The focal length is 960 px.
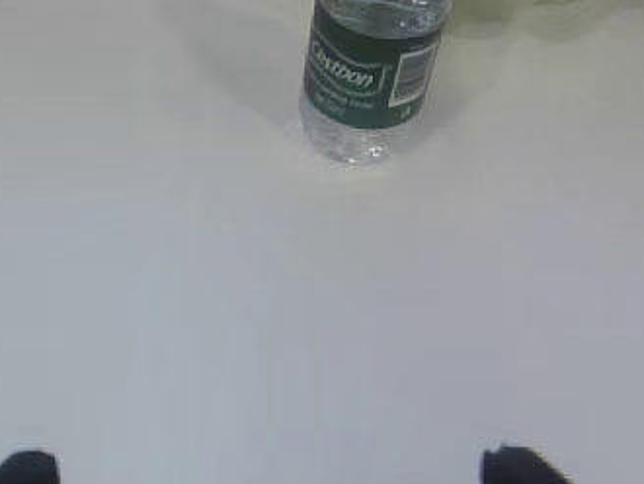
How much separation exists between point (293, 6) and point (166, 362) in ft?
0.799

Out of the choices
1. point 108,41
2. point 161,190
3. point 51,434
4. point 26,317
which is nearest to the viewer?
point 51,434

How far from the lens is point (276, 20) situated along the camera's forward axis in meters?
0.536

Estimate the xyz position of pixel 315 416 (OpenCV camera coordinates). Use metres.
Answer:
(-0.003, 0.070, 0.384)

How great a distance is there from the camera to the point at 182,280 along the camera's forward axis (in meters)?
0.418

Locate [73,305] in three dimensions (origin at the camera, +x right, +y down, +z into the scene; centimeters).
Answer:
(-10.6, 2.7, 40.3)

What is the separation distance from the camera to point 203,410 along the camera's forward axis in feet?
1.244

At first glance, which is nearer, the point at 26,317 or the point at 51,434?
the point at 51,434

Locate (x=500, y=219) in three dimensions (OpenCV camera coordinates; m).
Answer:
(0.084, -0.010, 0.462)

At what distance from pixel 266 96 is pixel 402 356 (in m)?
0.166

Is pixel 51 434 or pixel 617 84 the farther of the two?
pixel 617 84

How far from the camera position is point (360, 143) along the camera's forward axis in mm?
466

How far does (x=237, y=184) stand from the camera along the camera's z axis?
17.99 inches

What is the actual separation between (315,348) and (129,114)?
16.2 centimetres

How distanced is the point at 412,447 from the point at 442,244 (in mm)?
106

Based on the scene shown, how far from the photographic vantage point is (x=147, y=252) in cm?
42.5

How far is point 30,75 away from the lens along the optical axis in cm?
48.8

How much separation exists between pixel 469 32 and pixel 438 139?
0.293 ft

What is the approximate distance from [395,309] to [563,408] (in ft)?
0.261

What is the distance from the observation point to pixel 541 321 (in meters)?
0.427

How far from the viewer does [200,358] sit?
0.394 metres

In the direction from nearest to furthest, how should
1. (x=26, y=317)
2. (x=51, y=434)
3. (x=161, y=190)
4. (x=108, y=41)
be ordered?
1. (x=51, y=434)
2. (x=26, y=317)
3. (x=161, y=190)
4. (x=108, y=41)

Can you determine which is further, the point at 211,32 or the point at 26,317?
the point at 211,32
